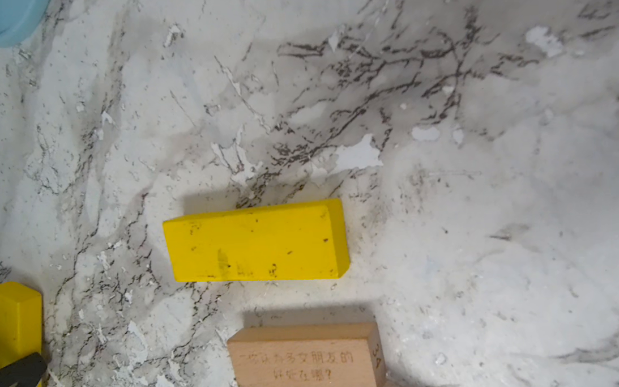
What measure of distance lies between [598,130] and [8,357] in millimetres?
350

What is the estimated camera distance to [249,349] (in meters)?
0.18

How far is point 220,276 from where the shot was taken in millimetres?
184

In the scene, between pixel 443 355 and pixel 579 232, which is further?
pixel 443 355

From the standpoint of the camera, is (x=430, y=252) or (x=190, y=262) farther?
(x=190, y=262)

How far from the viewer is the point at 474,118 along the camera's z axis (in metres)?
0.14

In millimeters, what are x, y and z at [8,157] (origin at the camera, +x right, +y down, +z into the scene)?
(-192, -20, 265)

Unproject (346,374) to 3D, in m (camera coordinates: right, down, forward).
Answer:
(0.017, 0.074, 0.161)

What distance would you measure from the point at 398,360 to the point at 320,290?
46 millimetres

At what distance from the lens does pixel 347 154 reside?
16.1cm

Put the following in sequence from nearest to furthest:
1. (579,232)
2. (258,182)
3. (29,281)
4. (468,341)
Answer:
(579,232) < (468,341) < (258,182) < (29,281)

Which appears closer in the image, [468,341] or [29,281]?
[468,341]

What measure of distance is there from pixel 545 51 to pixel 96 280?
262 mm

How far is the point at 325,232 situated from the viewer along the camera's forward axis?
0.15 m

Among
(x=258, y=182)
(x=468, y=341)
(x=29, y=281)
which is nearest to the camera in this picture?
(x=468, y=341)

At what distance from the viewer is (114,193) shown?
0.23 metres

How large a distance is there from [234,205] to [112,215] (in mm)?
86

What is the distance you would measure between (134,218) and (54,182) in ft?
0.22

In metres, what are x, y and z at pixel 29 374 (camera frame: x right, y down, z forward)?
(-0.181, 0.111, 0.257)

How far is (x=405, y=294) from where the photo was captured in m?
0.16

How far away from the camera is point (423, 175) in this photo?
0.15 m

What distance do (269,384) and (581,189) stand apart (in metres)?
0.15

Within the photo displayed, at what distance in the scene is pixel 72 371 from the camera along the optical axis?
0.28m
